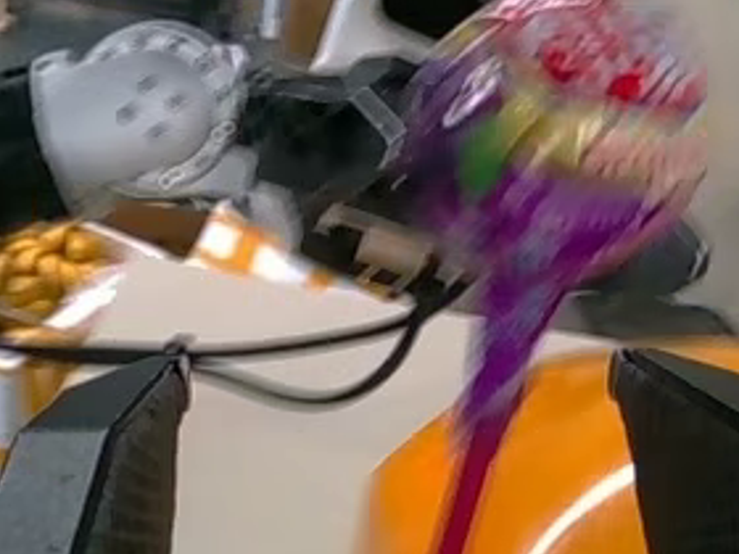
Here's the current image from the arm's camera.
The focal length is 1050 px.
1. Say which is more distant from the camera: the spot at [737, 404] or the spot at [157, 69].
The spot at [157, 69].
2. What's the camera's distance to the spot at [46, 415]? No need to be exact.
Approximately 8 cm.
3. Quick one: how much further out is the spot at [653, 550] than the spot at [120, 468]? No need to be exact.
Approximately 2 cm.
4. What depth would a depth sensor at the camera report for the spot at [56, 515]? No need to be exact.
Approximately 7 cm.
